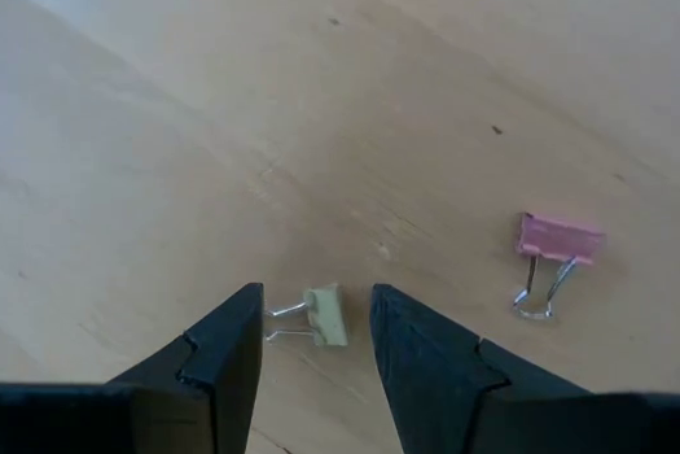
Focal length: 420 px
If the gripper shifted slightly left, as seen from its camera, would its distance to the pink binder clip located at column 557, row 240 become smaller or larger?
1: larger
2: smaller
1
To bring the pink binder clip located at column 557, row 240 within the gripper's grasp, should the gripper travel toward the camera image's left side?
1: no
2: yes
1
